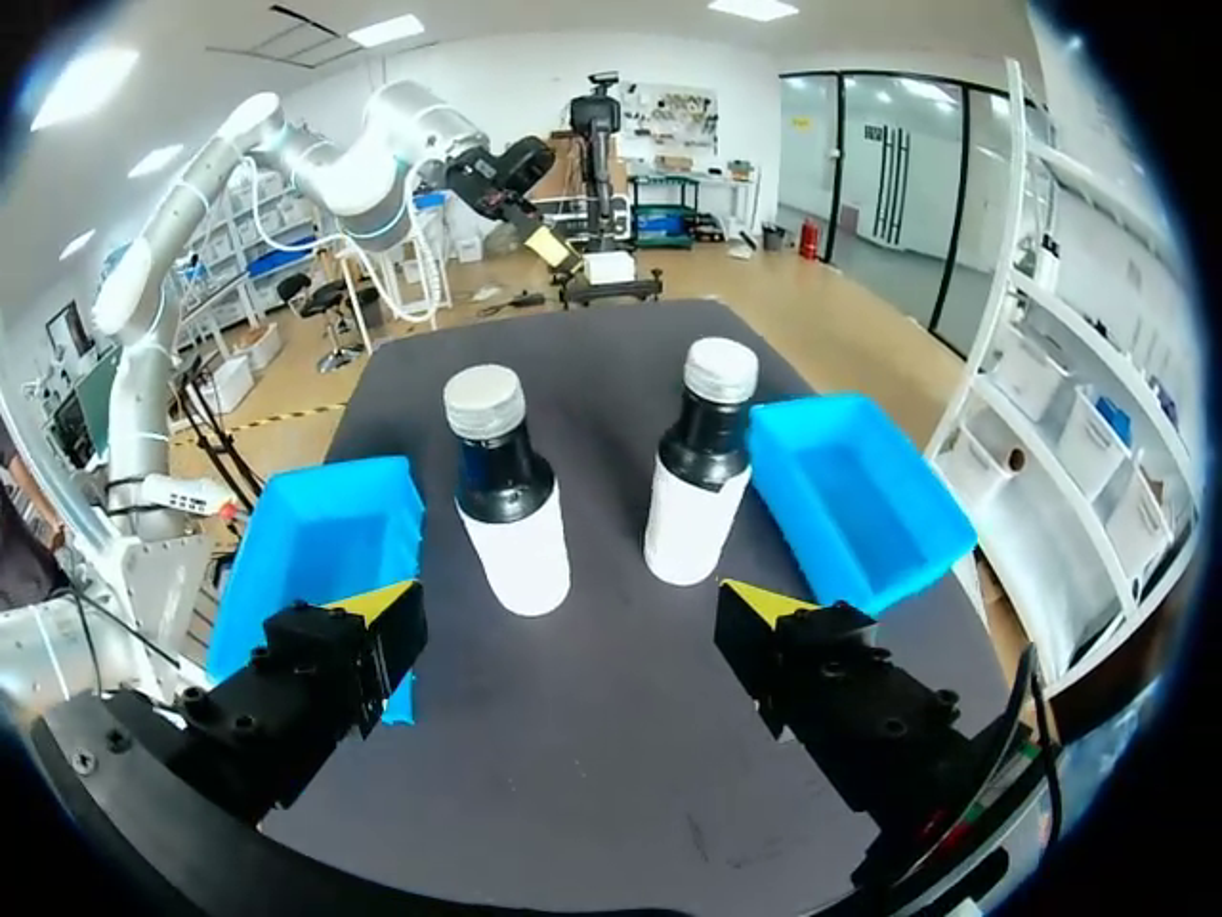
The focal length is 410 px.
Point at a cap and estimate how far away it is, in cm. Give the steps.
Location: (485, 402)
Edges: (445, 410), (522, 394)
Apparent size = sqrt((522 - 445)^2 + (410 - 394)^2) = 79 px
Physical size: about 3.7 cm
Depth = focal length * physical size / apparent size = 410 * 3.7 / 79 = 19.2 cm
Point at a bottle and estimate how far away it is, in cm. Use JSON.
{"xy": [701, 469], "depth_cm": 23.3}
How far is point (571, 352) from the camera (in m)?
0.609
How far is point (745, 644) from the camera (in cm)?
8.1
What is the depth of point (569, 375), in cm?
56.2
